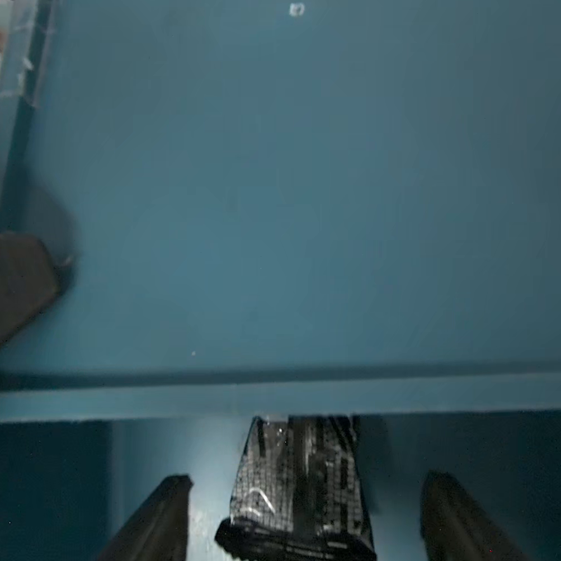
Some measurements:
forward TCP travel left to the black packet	1.3 cm
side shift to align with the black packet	left 0.1 cm
